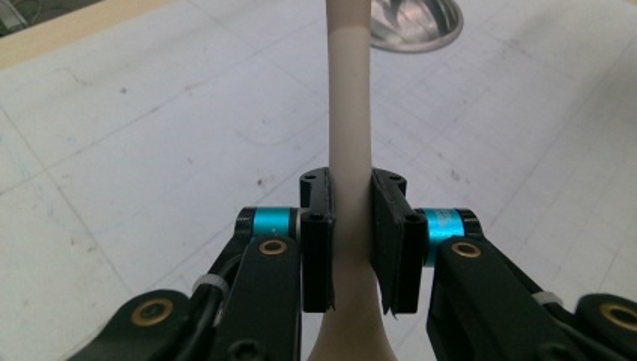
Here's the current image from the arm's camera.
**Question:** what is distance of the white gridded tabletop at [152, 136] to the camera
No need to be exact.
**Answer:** About 25 cm.

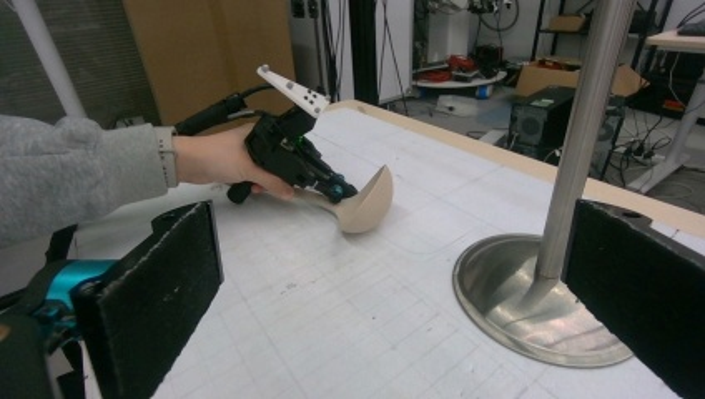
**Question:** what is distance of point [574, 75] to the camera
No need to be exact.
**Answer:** About 229 cm.

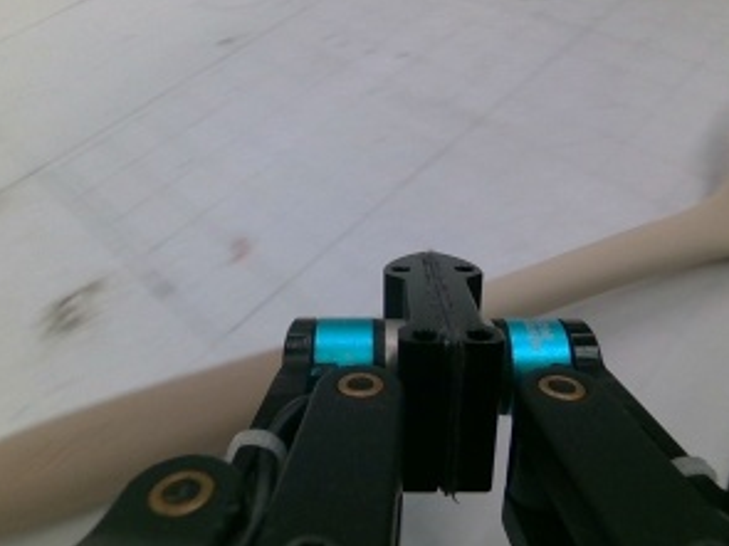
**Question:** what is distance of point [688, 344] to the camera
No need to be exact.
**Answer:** About 14 cm.

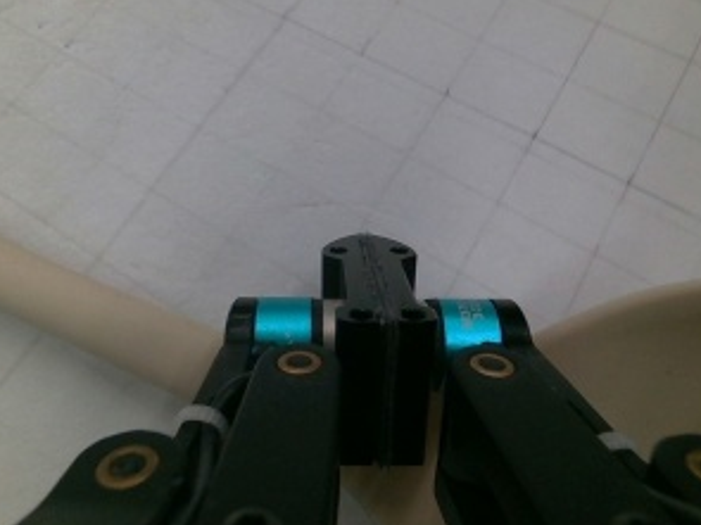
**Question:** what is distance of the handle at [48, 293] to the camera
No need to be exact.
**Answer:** About 11 cm.

